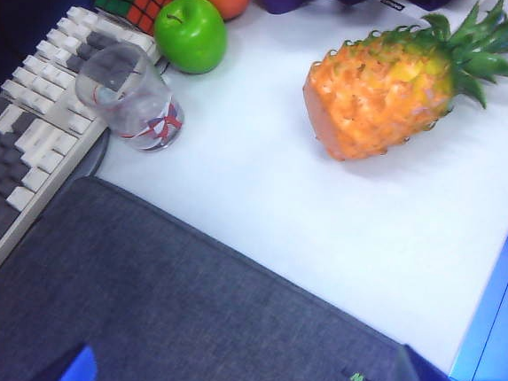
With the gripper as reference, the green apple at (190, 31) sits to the left.
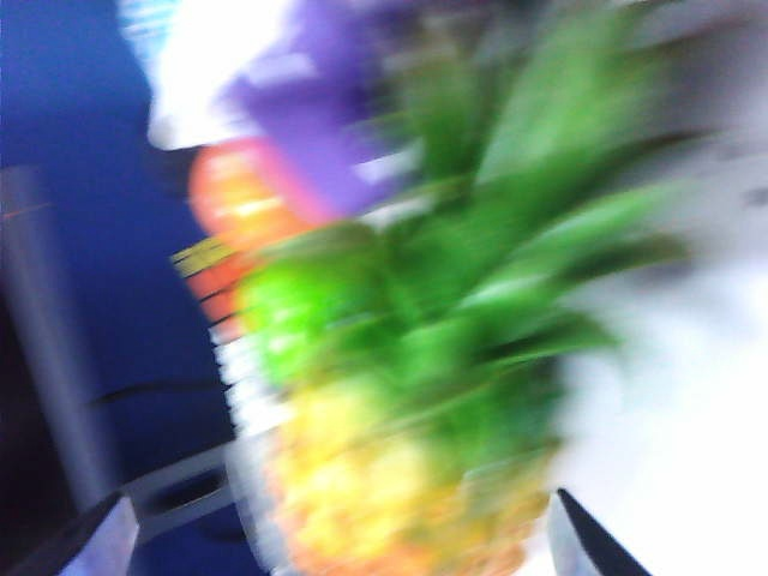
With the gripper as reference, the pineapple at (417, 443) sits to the right.
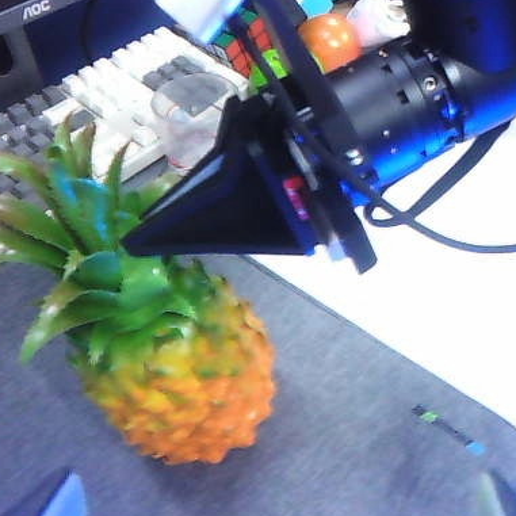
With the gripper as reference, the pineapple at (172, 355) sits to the left.
